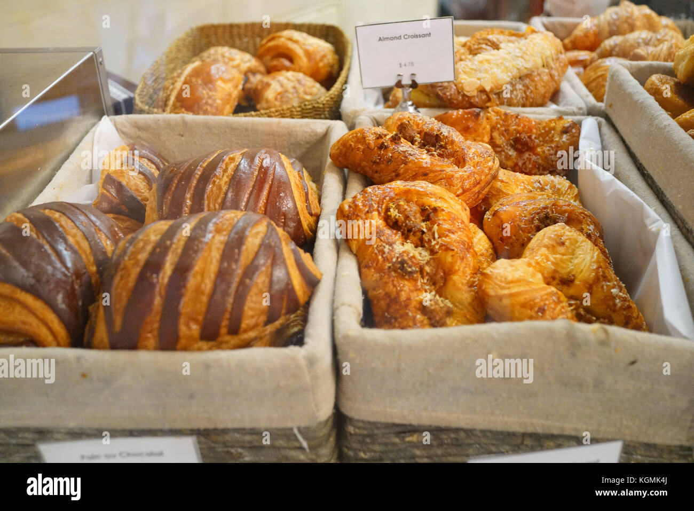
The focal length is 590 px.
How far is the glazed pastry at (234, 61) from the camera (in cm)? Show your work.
Opposite edges: (204, 51), (264, 74)
True span ~ 8.1 cm
Span in pixels = sqrt((264 - 204)**2 + (74 - 51)**2) = 64 px
Depth = focal length * true span / span in pixels = 590 * 8.1 / 64 = 74.7 cm
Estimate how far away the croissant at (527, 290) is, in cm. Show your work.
Opposite edges: (479, 295), (563, 294)
True span ~ 4.8 cm
Span in pixels = sqrt((563 - 479)**2 + (295 - 294)**2) = 84 px
Depth = focal length * true span / span in pixels = 590 * 4.8 / 84 = 33.7 cm
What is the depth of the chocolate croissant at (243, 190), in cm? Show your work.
Opposite edges: (152, 186), (320, 212)
True span ~ 11.3 cm
Span in pixels = sqrt((320 - 152)**2 + (212 - 186)**2) = 170 px
Depth = focal length * true span / span in pixels = 590 * 11.3 / 170 = 39.2 cm
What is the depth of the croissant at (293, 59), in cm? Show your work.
Opposite edges: (258, 46), (338, 68)
True span ~ 10.9 cm
Span in pixels = sqrt((338 - 258)**2 + (68 - 46)**2) = 83 px
Depth = focal length * true span / span in pixels = 590 * 10.9 / 83 = 77.5 cm
